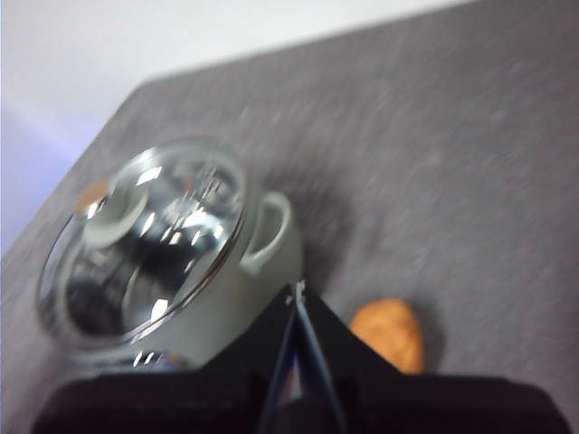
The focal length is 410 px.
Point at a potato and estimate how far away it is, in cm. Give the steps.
Location: (389, 334)
Opposite edges: (365, 305), (424, 352)
Apparent span = √((424 - 365)² + (352 - 305)²) = 75 px
Physical span ≈ 5.8 cm
Distance from the camera = focal length · physical span / apparent span = 410 · 5.8 / 75 = 31.7 cm
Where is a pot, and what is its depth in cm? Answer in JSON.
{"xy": [231, 289], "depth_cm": 33.1}
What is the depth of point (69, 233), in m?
0.448
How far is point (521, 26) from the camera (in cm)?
54.0
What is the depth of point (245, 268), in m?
0.335
